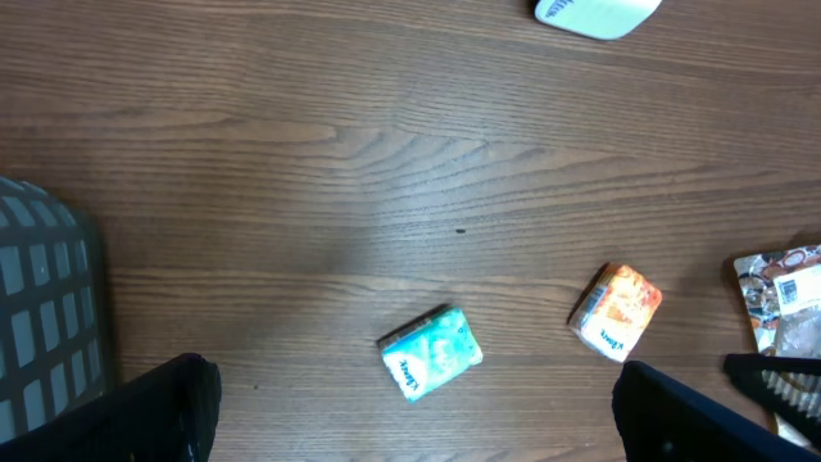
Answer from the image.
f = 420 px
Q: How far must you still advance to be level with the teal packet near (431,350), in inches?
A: 7.6 in
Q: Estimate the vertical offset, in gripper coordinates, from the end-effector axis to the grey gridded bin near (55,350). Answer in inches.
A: 3.5 in down
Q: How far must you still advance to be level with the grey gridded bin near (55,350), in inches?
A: 4.2 in
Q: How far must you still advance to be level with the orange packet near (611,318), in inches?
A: 8.9 in
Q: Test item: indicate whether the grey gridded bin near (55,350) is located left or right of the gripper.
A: left
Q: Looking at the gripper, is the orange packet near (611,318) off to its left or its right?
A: right
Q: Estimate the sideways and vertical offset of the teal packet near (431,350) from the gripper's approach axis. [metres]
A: 0.015 m right; 0.165 m down
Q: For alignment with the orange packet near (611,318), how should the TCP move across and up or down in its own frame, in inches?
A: 6.9 in right; 6.2 in down
